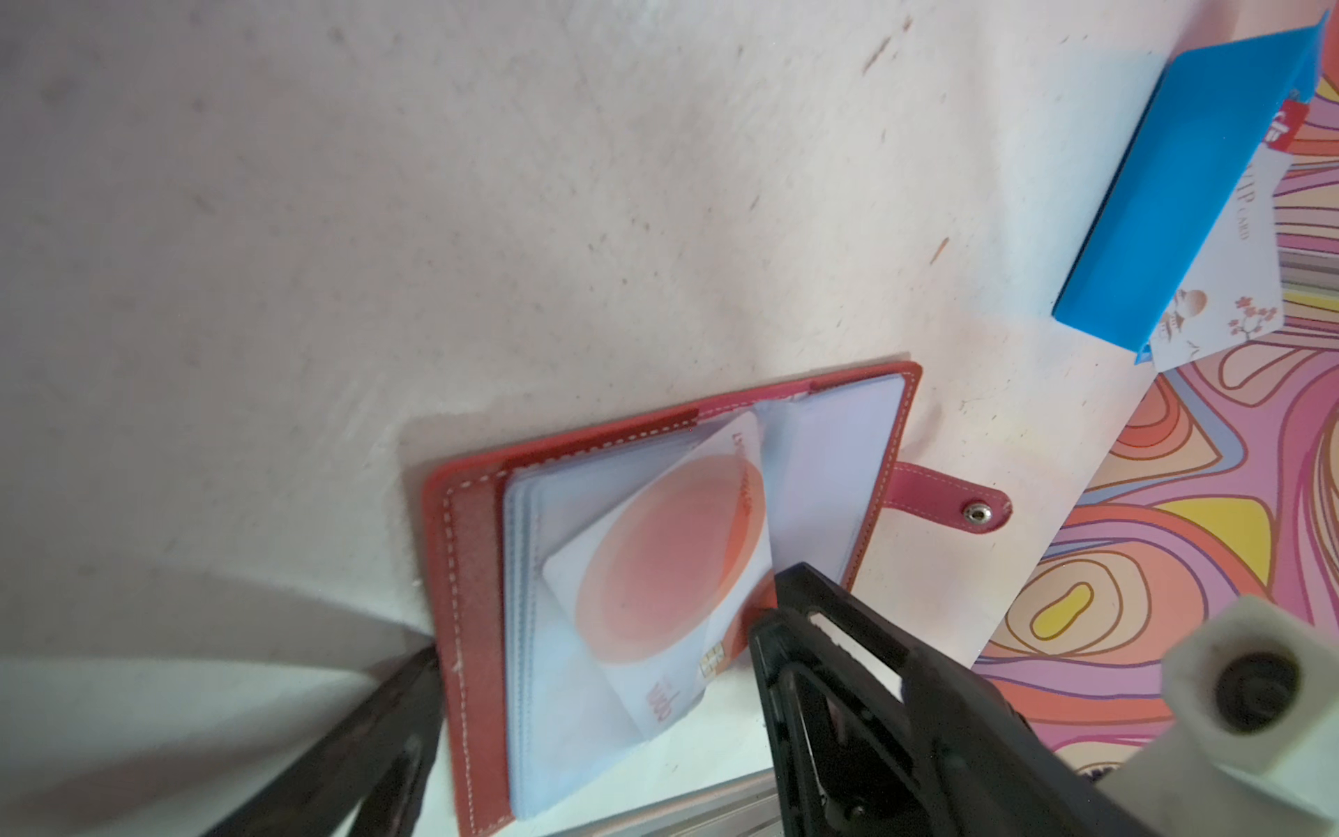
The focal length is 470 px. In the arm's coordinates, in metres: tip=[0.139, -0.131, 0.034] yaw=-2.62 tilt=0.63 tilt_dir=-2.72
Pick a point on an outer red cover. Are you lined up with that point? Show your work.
Outer red cover: at (462, 492)
Going straight down, the gripper lands at: (622, 615)
Gap right in the picture ≈ -0.024 m
Gap up in the picture ≈ 0.040 m
Picture right, in the arm's axes = (cos(yaw), sin(yaw)) = (cos(-2.62), sin(-2.62)) = (-0.867, -0.498)
Picture up, in the arm's axes = (-sin(yaw), cos(yaw)) = (0.498, -0.867)
Move = gap right × picture right + gap up × picture up = -0.024 × (-0.867, -0.498) + 0.040 × (0.498, -0.867) = (0.041, -0.023) m
Target = tip + move = (0.139, -0.131) + (0.041, -0.023) = (0.180, -0.154) m
Distance to move = √(0.041² + (-0.023)²) = 0.047 m
Lined up (within 0.02 m)? 0.047 ≥ 0.02, so no
